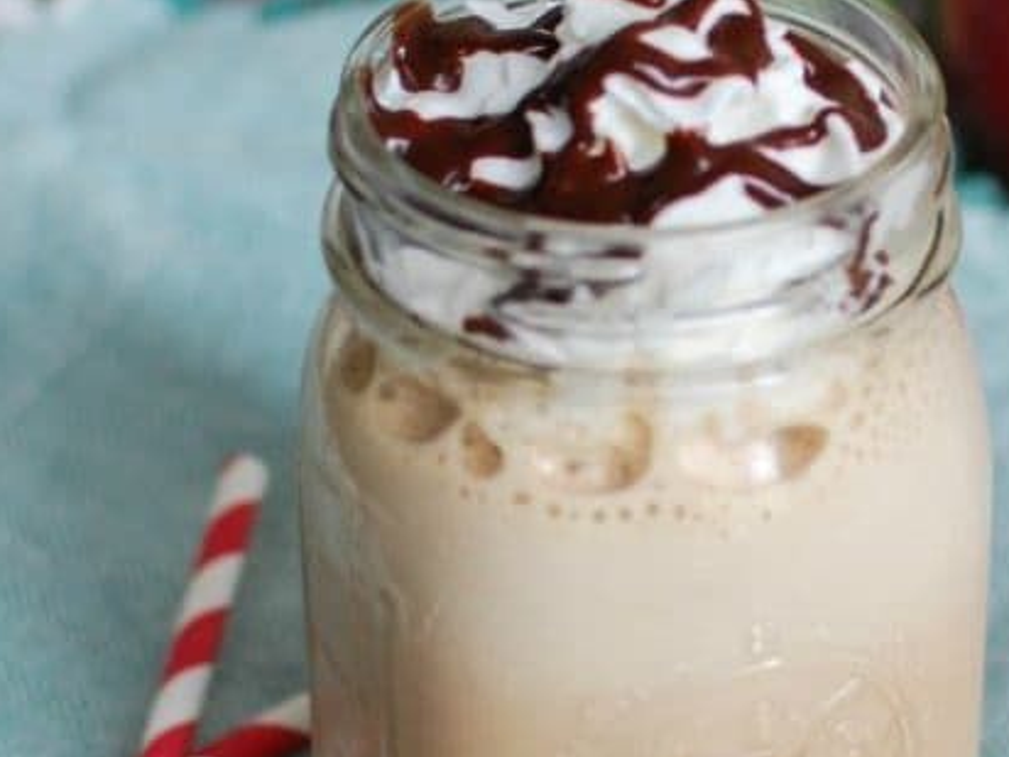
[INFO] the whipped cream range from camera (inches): 20
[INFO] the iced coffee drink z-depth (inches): 20
